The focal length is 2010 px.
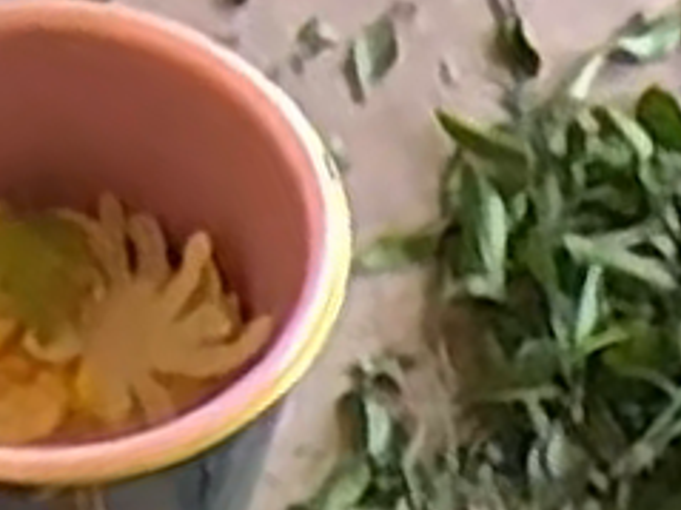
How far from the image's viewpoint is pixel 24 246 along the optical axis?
830 mm

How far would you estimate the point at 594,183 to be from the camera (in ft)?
3.521

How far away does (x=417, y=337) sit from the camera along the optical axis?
100.7 centimetres

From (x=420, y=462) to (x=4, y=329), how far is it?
24.8 centimetres

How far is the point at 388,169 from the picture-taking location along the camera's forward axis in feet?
3.547

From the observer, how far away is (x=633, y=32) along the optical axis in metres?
1.164

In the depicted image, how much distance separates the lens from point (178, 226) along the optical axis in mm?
840

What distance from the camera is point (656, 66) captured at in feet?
3.778

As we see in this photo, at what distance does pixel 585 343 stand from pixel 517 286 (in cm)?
4.5

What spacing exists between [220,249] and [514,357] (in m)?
0.210

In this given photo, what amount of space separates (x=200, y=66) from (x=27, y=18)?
7.4 centimetres

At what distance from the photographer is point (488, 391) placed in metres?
0.982

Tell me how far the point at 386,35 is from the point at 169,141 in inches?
14.76

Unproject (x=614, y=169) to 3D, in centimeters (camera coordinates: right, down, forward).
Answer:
(14.3, -4.5, 107.8)

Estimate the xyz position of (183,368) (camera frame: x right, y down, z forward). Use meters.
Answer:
(-0.064, 0.046, 0.819)

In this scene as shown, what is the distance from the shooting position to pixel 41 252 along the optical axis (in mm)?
825

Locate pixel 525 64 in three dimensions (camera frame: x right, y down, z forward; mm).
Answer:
(103, -107, 1145)
